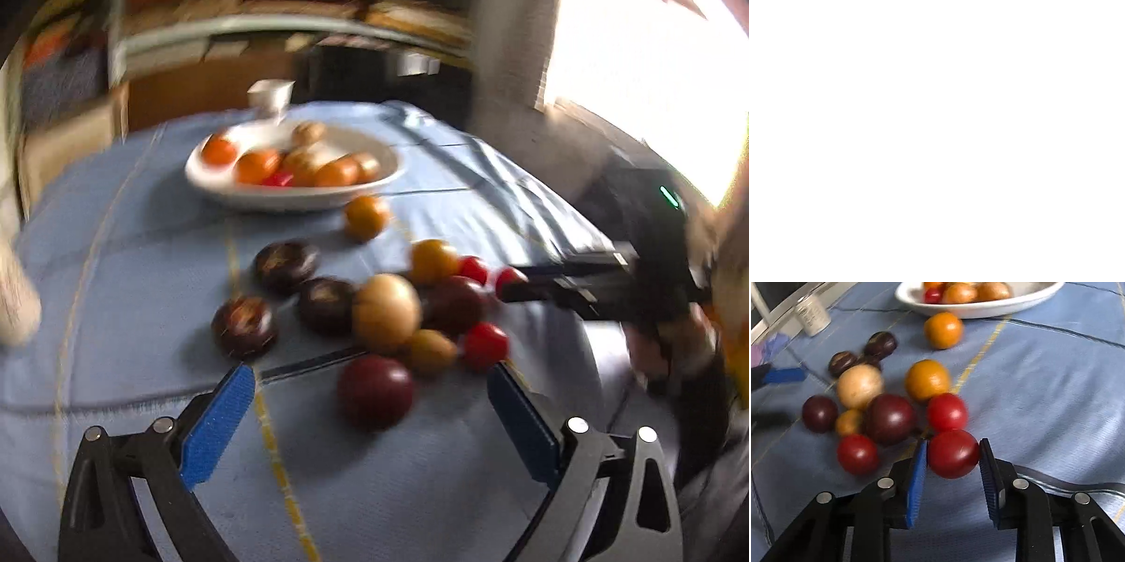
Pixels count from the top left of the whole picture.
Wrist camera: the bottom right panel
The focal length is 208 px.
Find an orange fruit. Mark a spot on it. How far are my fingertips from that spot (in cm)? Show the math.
Where the fingertips would meet: at (955, 449), depth ≈ 12.9 cm
Orange fruit: at (943, 329), depth ≈ 19.6 cm
Forward = object depth − fingertip depth = 19.6 − 12.9 = 6.7 cm
Right of the fingertips ≈ -1.1 cm
Down from the fingertips ≈ -9.7 cm
Total distance = √(forward² + right² + down²) = √(6.7² + (-1.1)² + (-9.7)²) = 11.8 cm
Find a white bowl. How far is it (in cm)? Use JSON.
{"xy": [1051, 289], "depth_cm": 19.8}
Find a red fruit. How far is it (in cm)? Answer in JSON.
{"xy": [953, 454], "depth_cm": 11.0}
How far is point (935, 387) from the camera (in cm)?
15.3
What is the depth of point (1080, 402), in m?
0.143
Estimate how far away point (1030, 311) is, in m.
0.237
